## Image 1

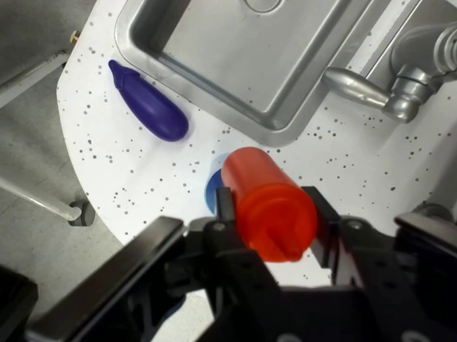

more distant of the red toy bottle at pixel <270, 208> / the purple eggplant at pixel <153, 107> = The purple eggplant.
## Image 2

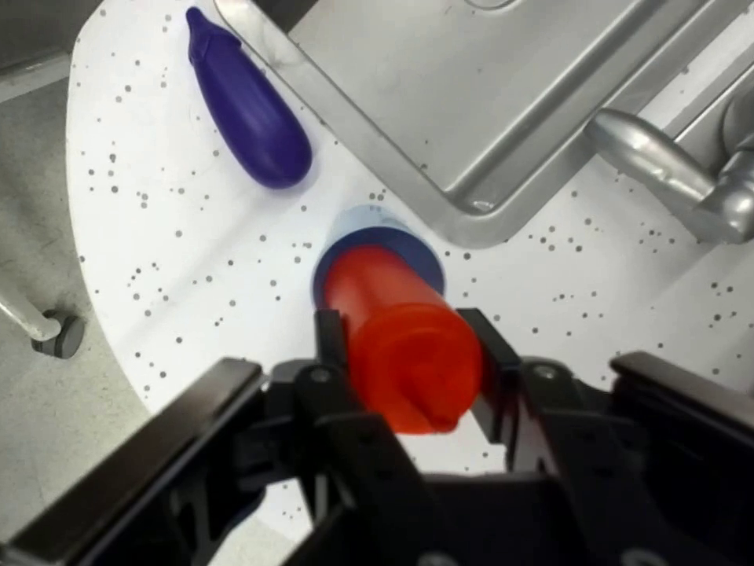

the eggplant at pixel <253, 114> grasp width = 1.1 inches.
